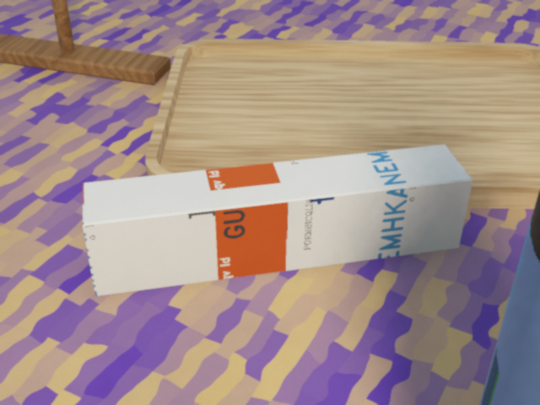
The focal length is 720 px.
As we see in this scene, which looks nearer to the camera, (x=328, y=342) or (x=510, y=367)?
(x=510, y=367)

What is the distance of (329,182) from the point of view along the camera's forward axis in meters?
0.36

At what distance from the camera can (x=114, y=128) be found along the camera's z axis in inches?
19.43

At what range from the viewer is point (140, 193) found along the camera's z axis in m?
0.35

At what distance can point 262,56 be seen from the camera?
580mm

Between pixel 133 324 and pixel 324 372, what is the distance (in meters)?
0.09

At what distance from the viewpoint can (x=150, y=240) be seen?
0.35 m

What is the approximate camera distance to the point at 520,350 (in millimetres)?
166

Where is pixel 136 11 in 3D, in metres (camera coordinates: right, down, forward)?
(-0.123, -0.176, 0.665)

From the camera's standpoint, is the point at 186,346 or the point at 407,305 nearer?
the point at 186,346

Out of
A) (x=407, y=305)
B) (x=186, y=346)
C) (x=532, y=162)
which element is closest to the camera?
(x=186, y=346)

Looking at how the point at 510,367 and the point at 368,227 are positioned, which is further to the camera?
the point at 368,227

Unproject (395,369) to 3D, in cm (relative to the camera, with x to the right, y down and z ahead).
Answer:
(5.6, 7.5, 32.4)

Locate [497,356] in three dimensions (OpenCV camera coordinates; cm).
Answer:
(5.8, 3.9, 18.5)

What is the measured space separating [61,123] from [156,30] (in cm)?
16.8

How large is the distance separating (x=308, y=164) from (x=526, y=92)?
0.24 metres

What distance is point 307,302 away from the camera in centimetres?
35.8

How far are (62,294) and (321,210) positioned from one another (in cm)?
13.6

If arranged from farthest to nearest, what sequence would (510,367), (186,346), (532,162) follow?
(532,162) > (186,346) > (510,367)

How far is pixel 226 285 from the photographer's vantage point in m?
0.37

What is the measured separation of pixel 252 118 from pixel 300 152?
0.176 ft

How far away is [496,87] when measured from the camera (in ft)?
1.77

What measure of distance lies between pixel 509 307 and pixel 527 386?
20 mm
